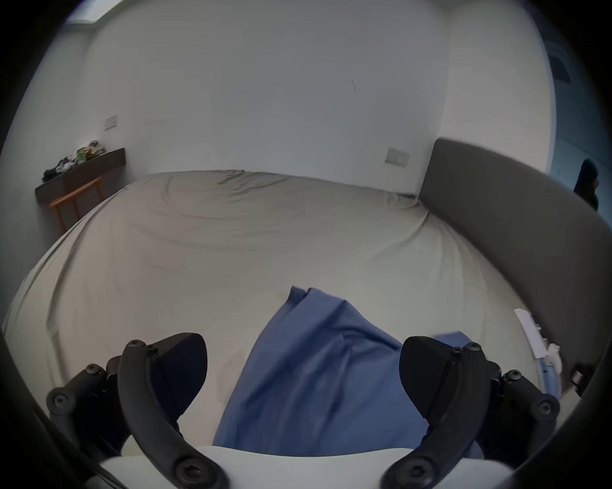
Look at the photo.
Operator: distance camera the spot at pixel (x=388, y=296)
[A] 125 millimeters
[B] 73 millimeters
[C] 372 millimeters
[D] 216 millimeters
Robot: C
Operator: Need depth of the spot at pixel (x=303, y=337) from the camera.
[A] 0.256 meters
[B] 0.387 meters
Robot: A
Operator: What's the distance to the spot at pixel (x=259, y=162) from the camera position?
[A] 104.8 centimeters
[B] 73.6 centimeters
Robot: A
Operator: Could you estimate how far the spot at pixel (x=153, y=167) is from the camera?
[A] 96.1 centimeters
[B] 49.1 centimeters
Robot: A
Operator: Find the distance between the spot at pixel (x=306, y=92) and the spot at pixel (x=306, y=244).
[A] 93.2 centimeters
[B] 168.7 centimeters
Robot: A
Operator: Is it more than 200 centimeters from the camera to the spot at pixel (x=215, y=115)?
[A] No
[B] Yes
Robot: A
